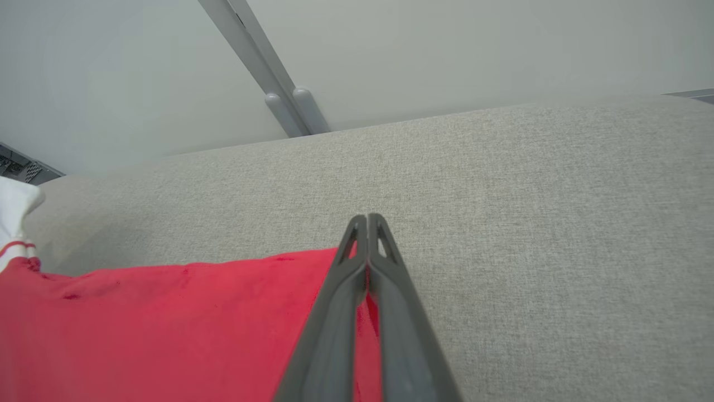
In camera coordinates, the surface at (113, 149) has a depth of 0.835 m.
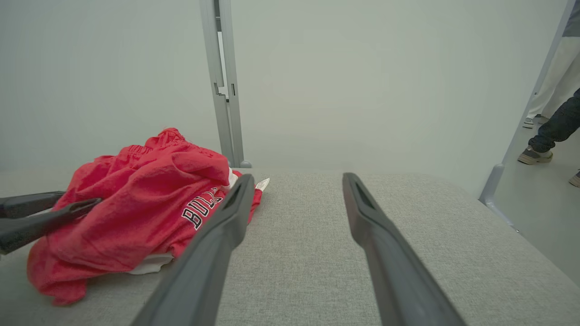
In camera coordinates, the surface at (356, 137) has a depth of 0.768 m.
